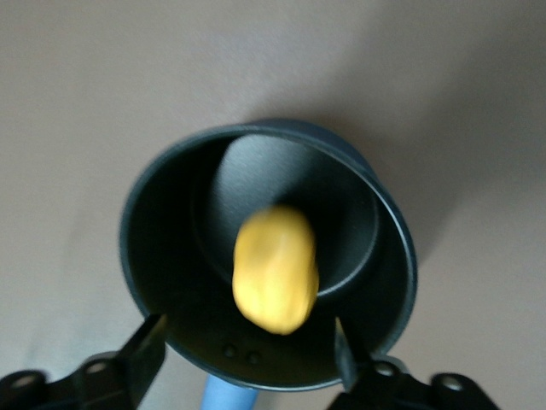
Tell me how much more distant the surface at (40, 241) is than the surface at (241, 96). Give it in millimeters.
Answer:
Roughly 91 millimetres
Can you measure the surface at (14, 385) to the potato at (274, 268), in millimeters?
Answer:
Roughly 131 millimetres
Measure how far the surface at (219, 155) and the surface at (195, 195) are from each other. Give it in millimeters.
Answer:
Roughly 36 millimetres
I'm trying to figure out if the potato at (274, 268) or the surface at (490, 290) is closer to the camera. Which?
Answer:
The potato at (274, 268)
